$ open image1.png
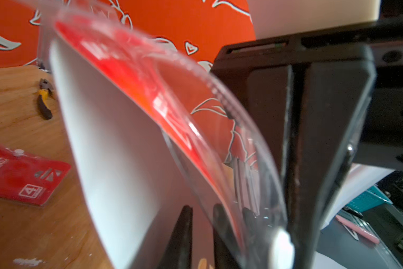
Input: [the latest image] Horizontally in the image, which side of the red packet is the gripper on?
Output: right
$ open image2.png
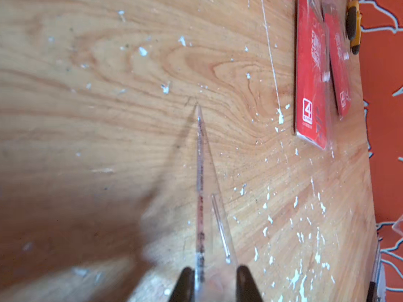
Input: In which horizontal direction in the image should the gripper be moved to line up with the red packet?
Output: right
